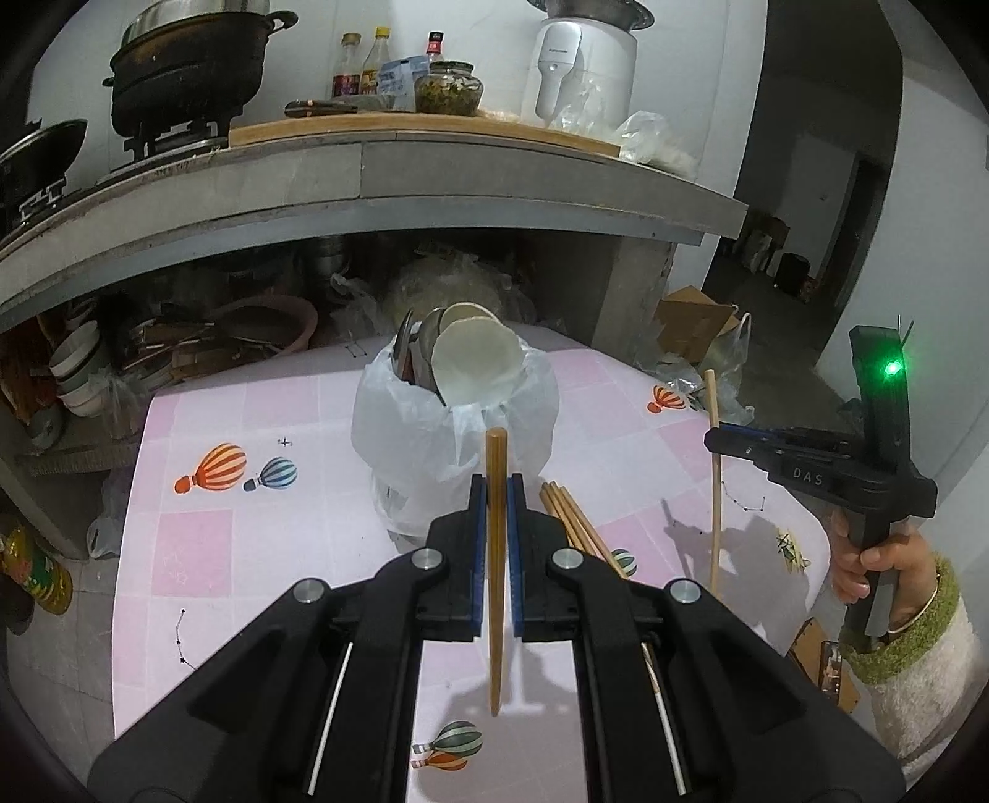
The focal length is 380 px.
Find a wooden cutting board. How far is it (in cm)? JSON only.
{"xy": [365, 121], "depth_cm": 27.6}
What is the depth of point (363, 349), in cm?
49.7
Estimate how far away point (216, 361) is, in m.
0.472
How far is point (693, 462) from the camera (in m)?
0.435
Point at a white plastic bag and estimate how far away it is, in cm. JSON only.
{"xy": [424, 447], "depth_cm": 20.2}
